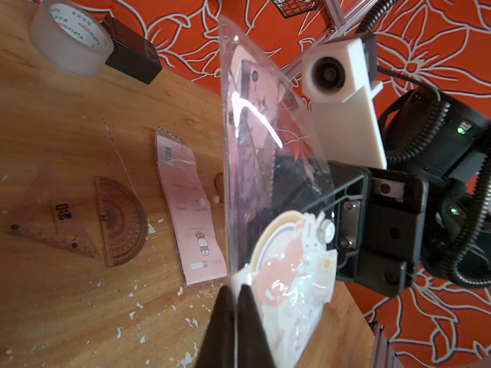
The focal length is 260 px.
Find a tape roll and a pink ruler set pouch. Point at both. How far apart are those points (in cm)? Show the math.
Tape roll: pixel (70, 38), depth ~ 33.9 cm
Pink ruler set pouch: pixel (200, 253), depth ~ 34.6 cm
Difference in the image plane ~ 31.8 cm
Depth difference = 34.6 - 33.9 = 0.7 cm
Distance = sqrt(difference in the image plane**2 + depth difference**2) = sqrt(31.8**2 + 0.7**2) = 31.8 cm
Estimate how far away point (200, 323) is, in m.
0.294
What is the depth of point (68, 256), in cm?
23.2
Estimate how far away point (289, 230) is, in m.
0.123
